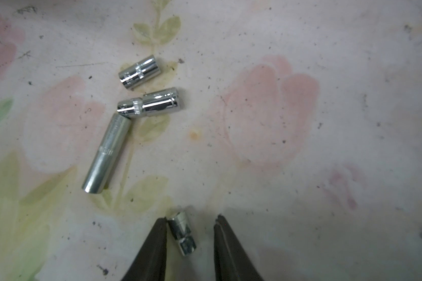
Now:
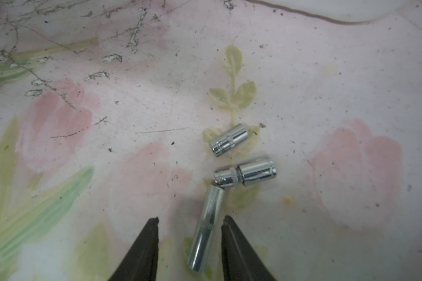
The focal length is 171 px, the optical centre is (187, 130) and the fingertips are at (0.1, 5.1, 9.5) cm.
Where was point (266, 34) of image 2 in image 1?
out of view
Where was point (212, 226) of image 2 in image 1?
[112, 153]
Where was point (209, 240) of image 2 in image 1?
[110, 167]
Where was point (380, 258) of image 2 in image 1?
[277, 192]
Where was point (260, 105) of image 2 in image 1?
[182, 40]
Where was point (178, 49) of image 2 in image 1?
out of view
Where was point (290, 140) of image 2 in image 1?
[206, 76]
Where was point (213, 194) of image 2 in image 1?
[116, 121]
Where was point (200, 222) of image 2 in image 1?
[100, 149]
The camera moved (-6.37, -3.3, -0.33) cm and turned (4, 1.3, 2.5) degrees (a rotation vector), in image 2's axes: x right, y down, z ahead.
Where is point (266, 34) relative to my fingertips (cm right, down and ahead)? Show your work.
In image 1: out of view, so can't triangulate
Estimated depth ≈ 14.2 cm
Right of the camera ≈ 6.5 cm
Down from the camera ≈ -7.4 cm
From the fingertips = (right, down, depth) - fingertips = (6.5, -7.4, 14.2) - (0.1, 5.1, 9.5) = (6.4, -12.5, 4.7) cm
Would the fingertips close on that exact spot? no
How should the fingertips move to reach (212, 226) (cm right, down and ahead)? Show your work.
In image 1: (112, 153)
Lens distortion: small
With the camera's turn undone = (112, 153) rotated by (-4, -1.3, -2.5) degrees = (108, 169)
Parallax in x = 108 - 212 = -104 px
Pixels from centre = 108 - 187 = -79 px
Depth = (focal length * move right - pixels from centre * move ahead) / parallax = (171 * (-6.37) - (-79) * (-0.33)) / (-104) = (-1089.27 - 26.07) / (-104) = -1115.34 / (-104) = 10.7 cm
Right of the camera ≈ 1.6 cm
Down from the camera ≈ 5.6 cm
From the fingertips = (right, down, depth) - fingertips = (1.6, 5.6, 10.7) - (0.1, 5.1, 9.5) = (1.5, 0.5, 1.2) cm
Would the fingertips close on that exact spot? maybe
